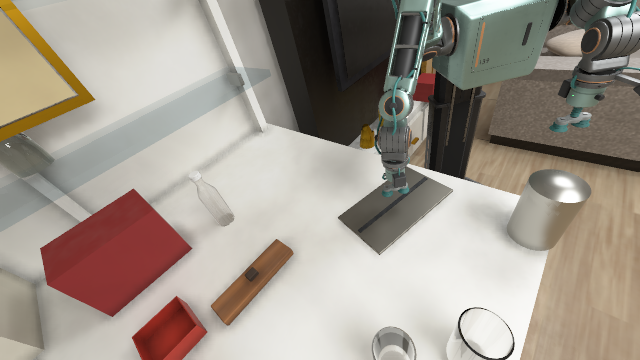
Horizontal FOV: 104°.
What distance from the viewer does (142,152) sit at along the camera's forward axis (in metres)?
0.987

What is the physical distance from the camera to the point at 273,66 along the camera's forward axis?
1492mm

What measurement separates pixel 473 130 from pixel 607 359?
1151mm

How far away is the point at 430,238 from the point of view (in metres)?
0.676

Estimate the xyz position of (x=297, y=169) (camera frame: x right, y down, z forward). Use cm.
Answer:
(-9.2, -4.3, 102.5)

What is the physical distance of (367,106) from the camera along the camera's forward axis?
192.1cm

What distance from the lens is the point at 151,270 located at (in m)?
0.752

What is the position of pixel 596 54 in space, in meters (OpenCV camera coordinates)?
(0.512, -0.232, 0.465)

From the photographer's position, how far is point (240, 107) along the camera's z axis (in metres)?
1.241

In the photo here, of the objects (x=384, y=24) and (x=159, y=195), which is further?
(x=384, y=24)

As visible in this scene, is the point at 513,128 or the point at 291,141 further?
the point at 513,128

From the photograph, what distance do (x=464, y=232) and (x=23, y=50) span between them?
1196mm

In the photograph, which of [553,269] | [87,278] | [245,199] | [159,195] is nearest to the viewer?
[87,278]

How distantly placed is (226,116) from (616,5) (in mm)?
1231

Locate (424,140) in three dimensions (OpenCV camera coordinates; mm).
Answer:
(1025, -387, 2462)

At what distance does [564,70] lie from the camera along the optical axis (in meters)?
1.599

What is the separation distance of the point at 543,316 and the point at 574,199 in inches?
46.52

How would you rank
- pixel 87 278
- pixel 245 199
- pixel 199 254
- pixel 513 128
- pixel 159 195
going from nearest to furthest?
pixel 87 278 → pixel 199 254 → pixel 245 199 → pixel 159 195 → pixel 513 128

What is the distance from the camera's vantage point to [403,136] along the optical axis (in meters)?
0.580

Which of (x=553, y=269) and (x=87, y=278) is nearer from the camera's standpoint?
(x=87, y=278)

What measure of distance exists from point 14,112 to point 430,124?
58.93 inches

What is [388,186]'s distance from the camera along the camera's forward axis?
0.733 metres

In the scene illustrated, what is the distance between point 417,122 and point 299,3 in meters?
1.330
